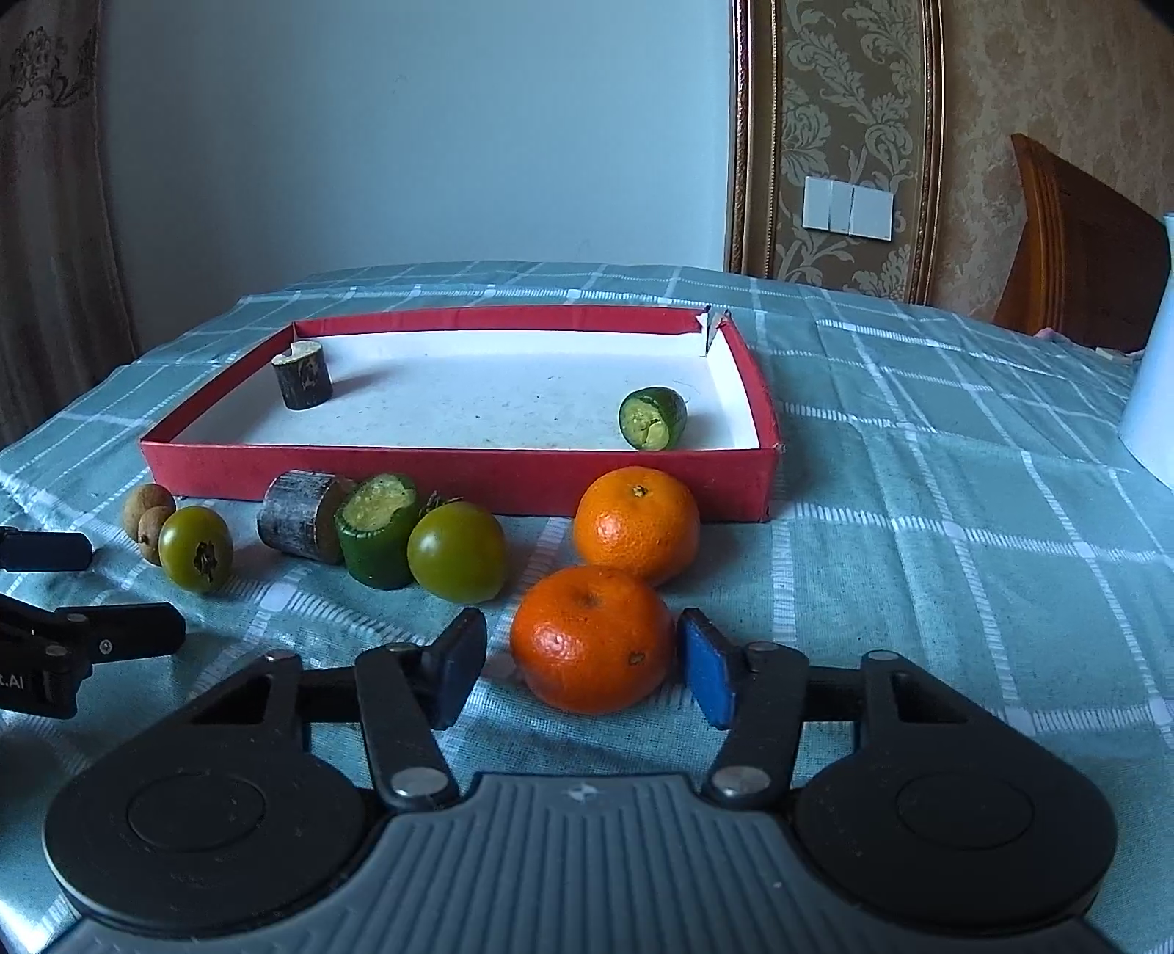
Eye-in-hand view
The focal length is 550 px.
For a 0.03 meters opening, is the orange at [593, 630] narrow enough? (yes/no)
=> no
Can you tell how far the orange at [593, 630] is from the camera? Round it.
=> It's roughly 0.14 meters from the lens.
